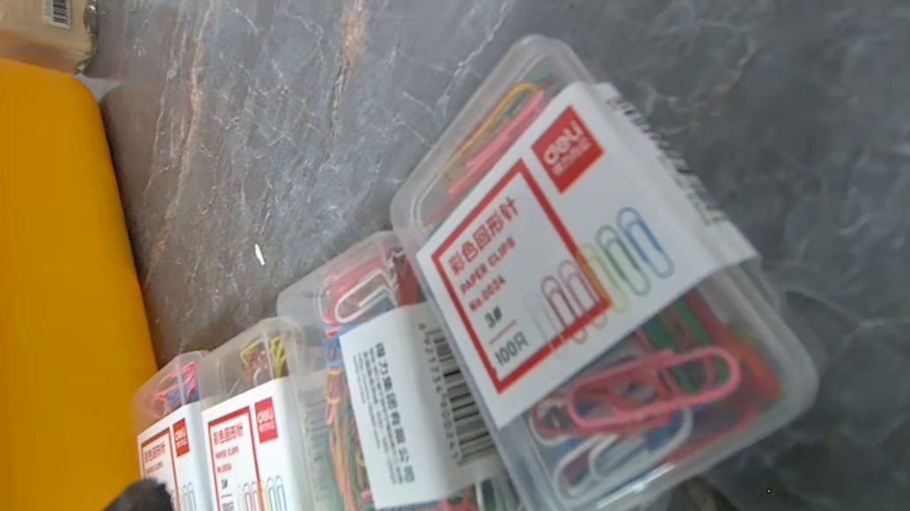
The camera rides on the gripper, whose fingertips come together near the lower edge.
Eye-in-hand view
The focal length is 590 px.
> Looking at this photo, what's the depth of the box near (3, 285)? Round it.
I'd estimate 23 centimeters.
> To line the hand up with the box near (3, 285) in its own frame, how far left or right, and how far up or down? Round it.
To line the gripper up with the box near (3, 285) in its own frame, it should move 17 centimeters to the left and 5 centimeters down.
